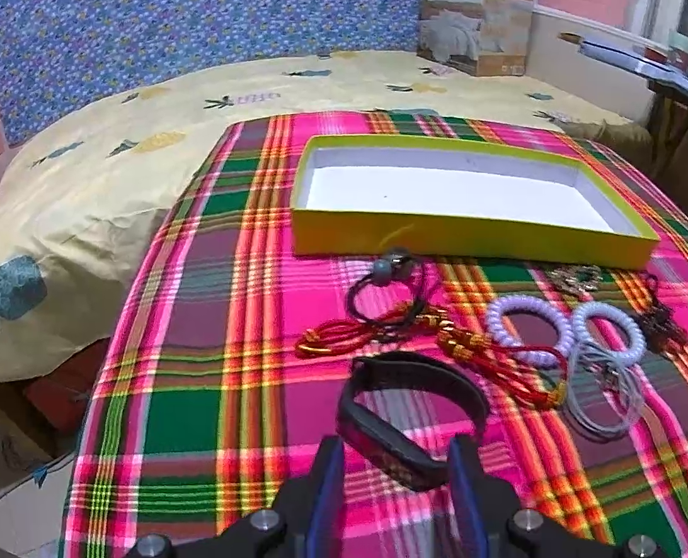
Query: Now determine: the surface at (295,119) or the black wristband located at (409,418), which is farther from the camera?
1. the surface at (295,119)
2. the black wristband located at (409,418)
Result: 1. the surface at (295,119)
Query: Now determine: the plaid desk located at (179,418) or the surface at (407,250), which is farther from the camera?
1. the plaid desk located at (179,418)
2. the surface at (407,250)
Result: 2. the surface at (407,250)
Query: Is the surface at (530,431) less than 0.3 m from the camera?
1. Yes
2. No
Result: 1. Yes
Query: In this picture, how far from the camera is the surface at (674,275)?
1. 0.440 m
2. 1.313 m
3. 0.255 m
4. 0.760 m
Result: 3. 0.255 m
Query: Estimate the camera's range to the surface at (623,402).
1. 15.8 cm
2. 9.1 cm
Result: 1. 15.8 cm
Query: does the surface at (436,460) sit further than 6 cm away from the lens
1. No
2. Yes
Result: 2. Yes
